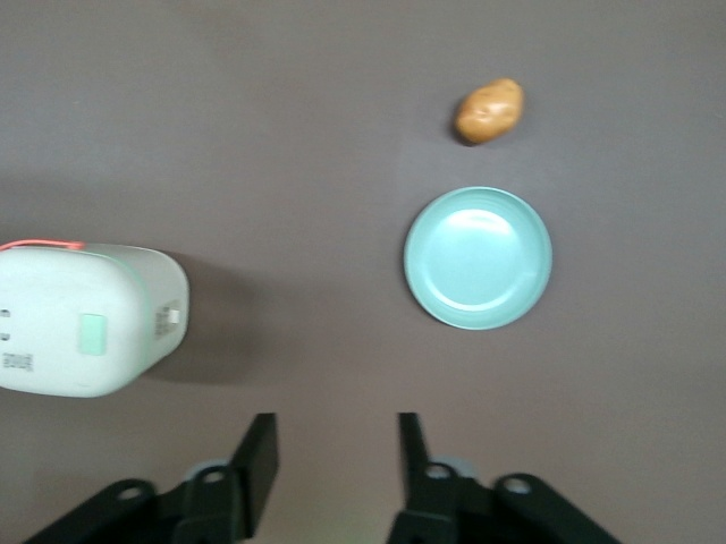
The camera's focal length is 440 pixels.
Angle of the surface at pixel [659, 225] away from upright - 90°
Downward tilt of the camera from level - 84°
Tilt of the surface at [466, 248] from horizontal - 1°
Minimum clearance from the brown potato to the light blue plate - 56 millimetres
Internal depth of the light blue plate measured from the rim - 15 millimetres
